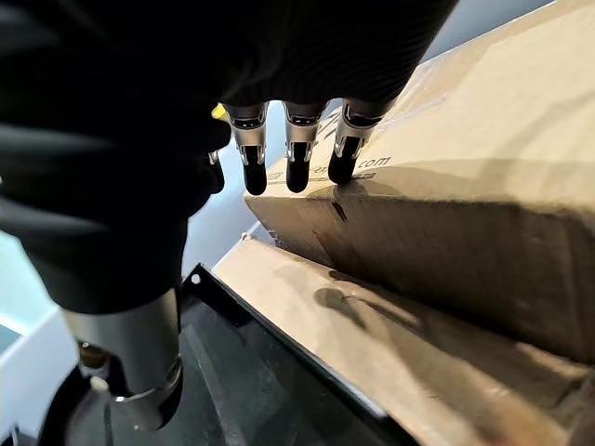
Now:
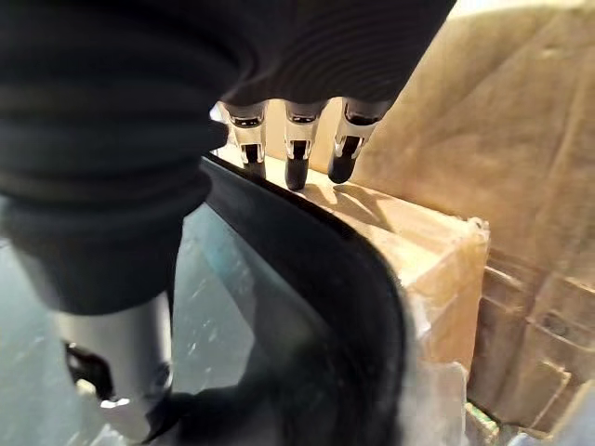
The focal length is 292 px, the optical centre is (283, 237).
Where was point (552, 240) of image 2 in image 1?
out of view
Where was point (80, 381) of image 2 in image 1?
on the gripper
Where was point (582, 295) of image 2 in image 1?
out of view
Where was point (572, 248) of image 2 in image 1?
out of view
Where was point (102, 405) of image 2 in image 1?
on the gripper
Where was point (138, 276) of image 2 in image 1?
on the gripper
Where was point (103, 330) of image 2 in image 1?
on the gripper
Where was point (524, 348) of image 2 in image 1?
out of view
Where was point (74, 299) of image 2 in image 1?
on the gripper
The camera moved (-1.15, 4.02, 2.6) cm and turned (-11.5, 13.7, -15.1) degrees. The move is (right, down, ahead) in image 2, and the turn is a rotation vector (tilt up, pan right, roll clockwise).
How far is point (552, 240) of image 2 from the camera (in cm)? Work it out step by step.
Match in image 1: out of view, so can't triangulate
Depth ≈ 16.9 cm
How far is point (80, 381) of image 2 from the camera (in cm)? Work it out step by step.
Match in image 1: it moves with the camera, so can't triangulate
Depth ≈ 6.5 cm
